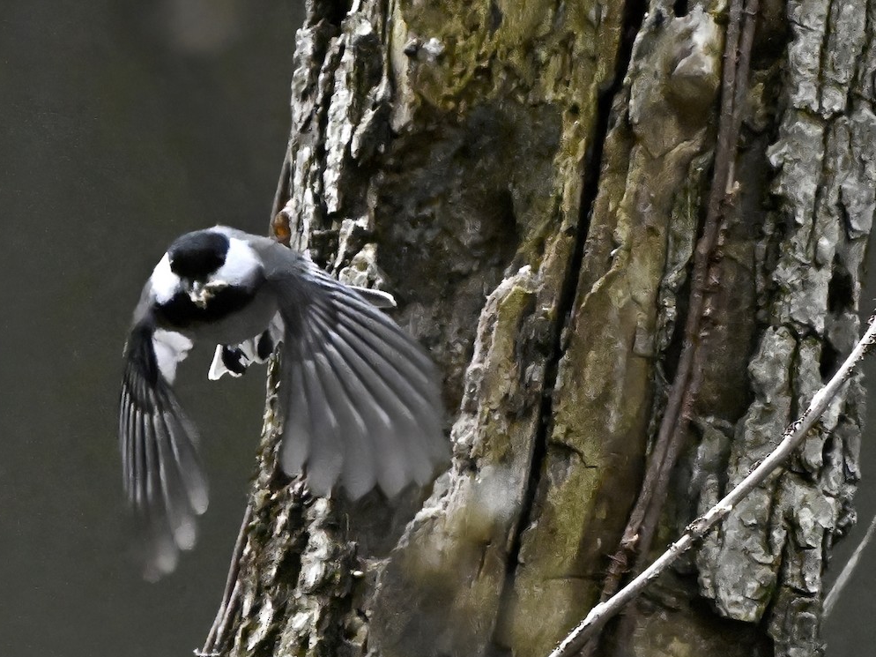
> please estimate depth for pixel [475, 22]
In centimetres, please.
Around 48.4cm.
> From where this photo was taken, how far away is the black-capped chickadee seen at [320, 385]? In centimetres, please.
The camera is 49.3cm from the black-capped chickadee seen at [320, 385].
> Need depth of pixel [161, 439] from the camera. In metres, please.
It's roughly 0.534m from the lens.
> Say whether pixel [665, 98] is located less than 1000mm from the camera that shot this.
Yep.
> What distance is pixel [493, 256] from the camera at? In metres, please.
Approximately 0.491m.
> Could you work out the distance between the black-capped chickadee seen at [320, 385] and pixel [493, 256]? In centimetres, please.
It comes to 5.8cm.
